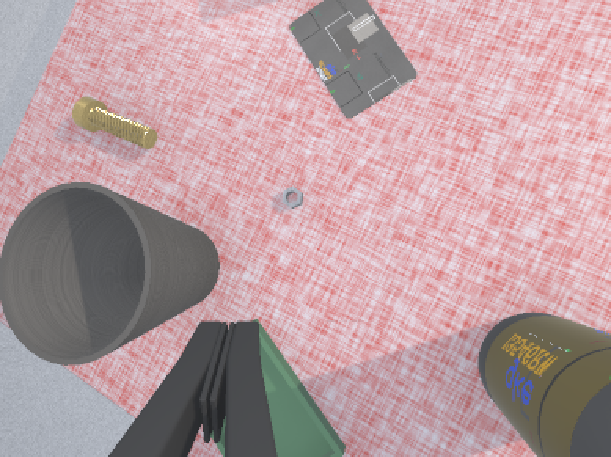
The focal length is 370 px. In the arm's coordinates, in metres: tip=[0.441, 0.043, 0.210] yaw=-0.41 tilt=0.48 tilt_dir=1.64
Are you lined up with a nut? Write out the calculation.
Nut: at (286, 197)
Where the gripper would land: (297, 301)
Gap right in the image ~ -0.006 m
Gap up in the image ~ 0.071 m
Image right, in the arm's axes = (cos(yaw), sin(yaw)) = (cos(-0.41), sin(-0.41)) = (0.917, -0.399)
Image up, in the arm's axes = (-sin(yaw), cos(yaw)) = (0.399, 0.917)
Move = gap right * image right + gap up * image up = -0.006 * (0.917, -0.399) + 0.071 * (0.399, 0.917) = (0.023, 0.068) m
New position = tip + move = (0.441, 0.043) + (0.023, 0.068) = (0.464, 0.111) m
Distance to move = sqrt(0.023**2 + 0.068**2) = 0.072 m
Lined up (within 0.02 m)? 0.072 >= 0.02, so no
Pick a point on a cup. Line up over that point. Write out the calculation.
Cup: at (98, 272)
Where the gripper would land: (297, 301)
Gap right in the image ~ -0.119 m
Gap up in the image ~ 0.020 m
Image right, in the arm's axes = (cos(yaw), sin(yaw)) = (cos(-0.41), sin(-0.41)) = (0.917, -0.399)
Image up, in the arm's axes = (-sin(yaw), cos(yaw)) = (0.399, 0.917)
Move = gap right * image right + gap up * image up = -0.119 * (0.917, -0.399) + 0.020 * (0.399, 0.917) = (-0.101, 0.066) m
New position = tip + move = (0.441, 0.043) + (-0.101, 0.066) = (0.340, 0.109) m
Distance to move = sqrt((-0.101)**2 + 0.066**2) = 0.121 m
Lined up to begin with (within 0.02 m)? 0.121 >= 0.02, so no
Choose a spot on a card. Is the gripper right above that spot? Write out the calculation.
Card: at (352, 51)
Where the gripper would land: (297, 301)
Gap right in the image ~ 0.040 m
Gap up in the image ~ 0.172 m
Image right, in the arm's axes = (cos(yaw), sin(yaw)) = (cos(-0.41), sin(-0.41)) = (0.917, -0.399)
Image up, in the arm's axes = (-sin(yaw), cos(yaw)) = (0.399, 0.917)
Move = gap right * image right + gap up * image up = 0.040 * (0.917, -0.399) + 0.172 * (0.399, 0.917) = (0.105, 0.142) m
New position = tip + move = (0.441, 0.043) + (0.105, 0.142) = (0.546, 0.185) m
Distance to move = sqrt(0.105**2 + 0.142**2) = 0.177 m
Lined up (within 0.02 m)? 0.177 >= 0.02, so no
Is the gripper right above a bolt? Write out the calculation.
Bolt: at (123, 127)
Where the gripper would land: (297, 301)
Gap right in the image ~ -0.126 m
Gap up in the image ~ 0.125 m
Image right, in the arm's axes = (cos(yaw), sin(yaw)) = (cos(-0.41), sin(-0.41)) = (0.917, -0.399)
Image up, in the arm's axes = (-sin(yaw), cos(yaw)) = (0.399, 0.917)
Move = gap right * image right + gap up * image up = -0.126 * (0.917, -0.399) + 0.125 * (0.399, 0.917) = (-0.066, 0.165) m
New position = tip + move = (0.441, 0.043) + (-0.066, 0.165) = (0.375, 0.208) m
Distance to move = sqrt((-0.066)**2 + 0.165**2) = 0.178 m
Lined up (within 0.02 m)? 0.178 >= 0.02, so no
